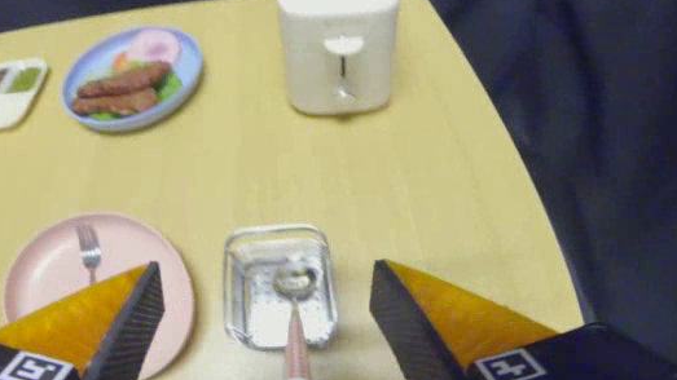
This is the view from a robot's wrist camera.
Prompt: From the camera, how far is the pink plate at [44, 273]?
A: 96.9 cm
B: 58.0 cm
C: 161.9 cm
D: 34.7 cm
Response: D: 34.7 cm

Prompt: Pixel [364, 195] vs the white toaster at [337, 22], which is nearer the lens?
A: the white toaster at [337, 22]
B: pixel [364, 195]
Response: A: the white toaster at [337, 22]

Prompt: I want the depth gap: how far behind pixel [526, 350] is pixel [69, 102]?
A: 100.3 cm
B: 36.8 cm
C: 60.8 cm
Response: B: 36.8 cm

Prompt: what depth is the fork at [89, 248] at
A: 10.3 cm
B: 19.6 cm
C: 5.5 cm
D: 37.1 cm
Response: D: 37.1 cm

Prompt: Report the depth value at pixel [106, 312].
A: 10.3 cm
B: 22.7 cm
Response: A: 10.3 cm

Prompt: Is pixel [146, 114] at less than 60 cm from the camera?
A: No
B: Yes
Response: B: Yes

Prompt: Which is nearest the camera out of pixel [21, 177] and pixel [223, 9]?
A: pixel [21, 177]
B: pixel [223, 9]
Response: A: pixel [21, 177]

